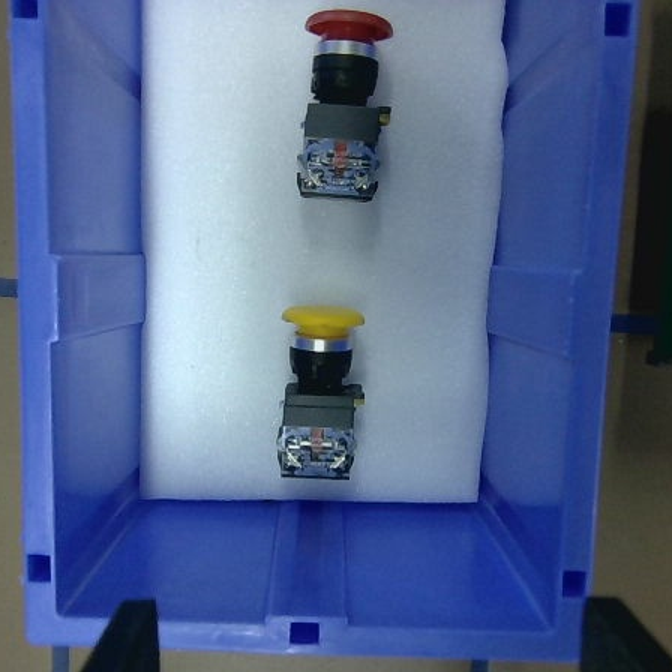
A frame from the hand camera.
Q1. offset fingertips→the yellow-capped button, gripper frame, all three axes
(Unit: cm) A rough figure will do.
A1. left 1, then up 6, then forward 16

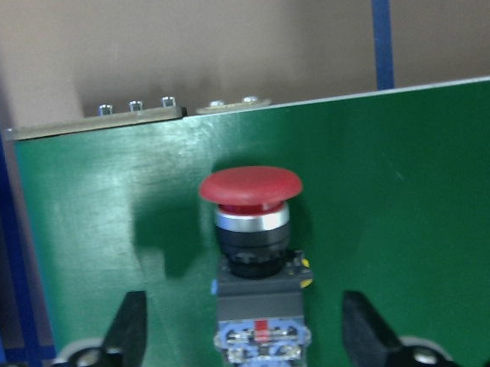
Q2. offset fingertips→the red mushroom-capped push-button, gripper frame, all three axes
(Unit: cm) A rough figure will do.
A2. left 0, then up 5, then forward 0

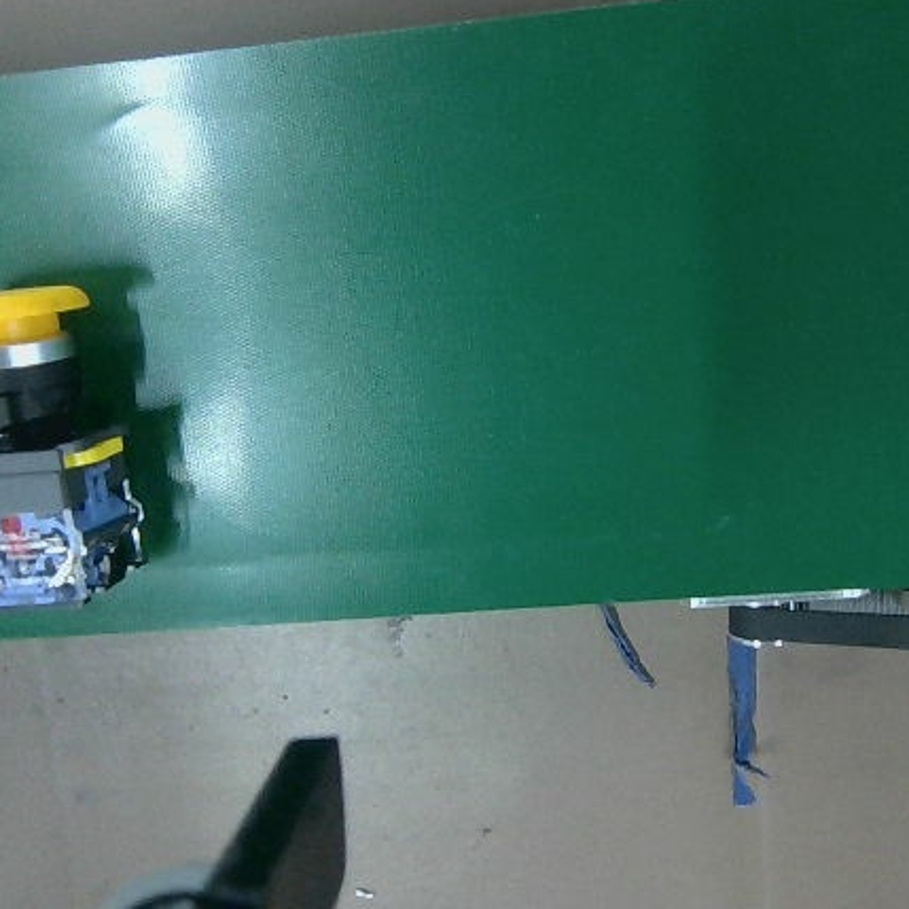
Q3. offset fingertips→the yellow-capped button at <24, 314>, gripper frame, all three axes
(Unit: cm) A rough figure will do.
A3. left 15, then up 7, then forward 9

